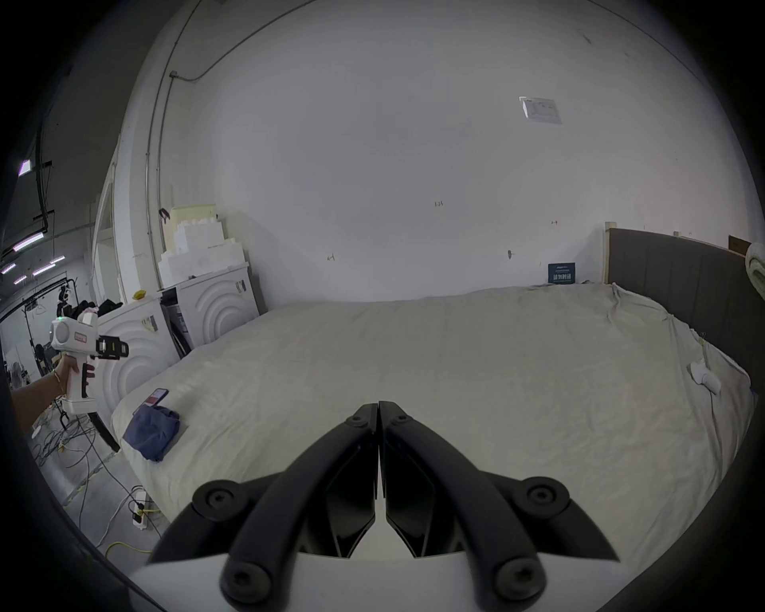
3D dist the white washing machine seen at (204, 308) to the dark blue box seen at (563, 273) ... 76 in
